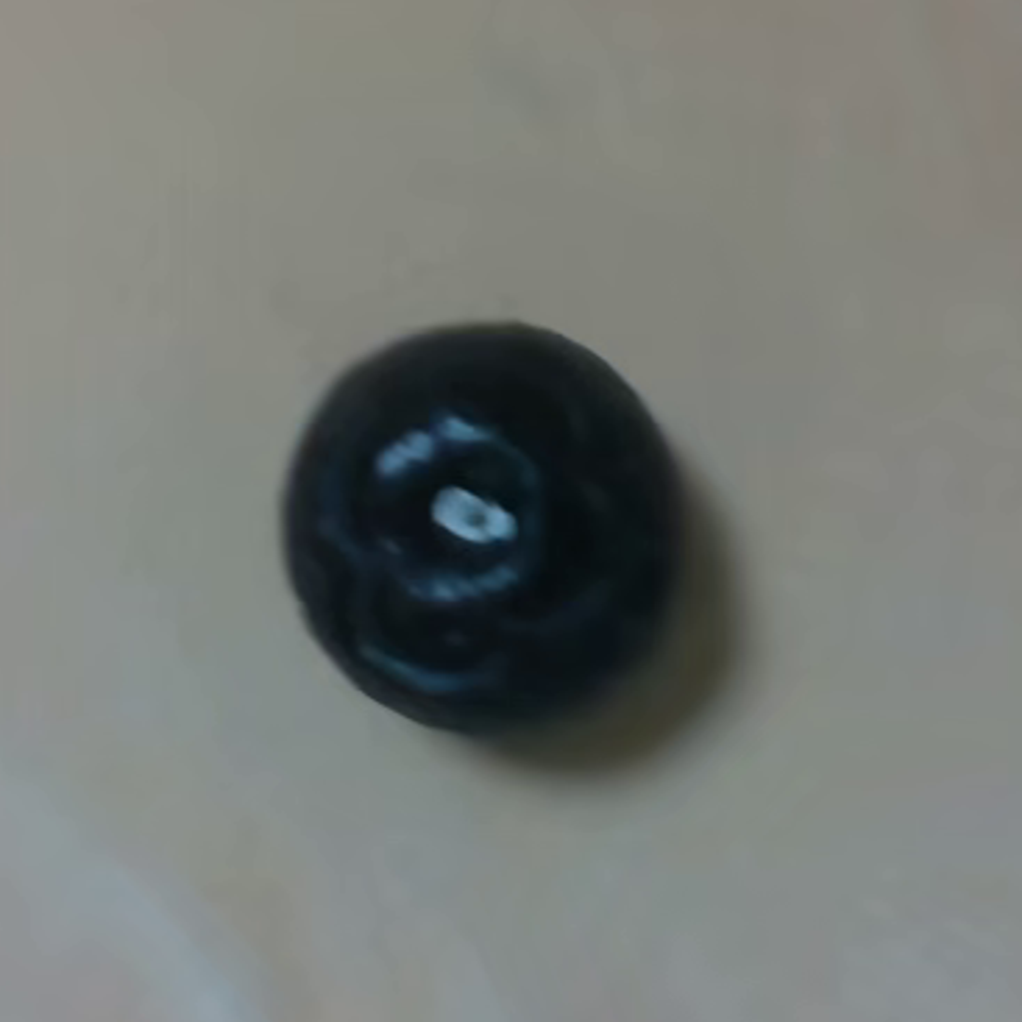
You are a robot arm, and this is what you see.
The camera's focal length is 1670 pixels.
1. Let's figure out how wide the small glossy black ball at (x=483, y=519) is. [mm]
55 millimetres or so.
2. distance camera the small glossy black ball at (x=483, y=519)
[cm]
Depth: 22.3 centimetres.
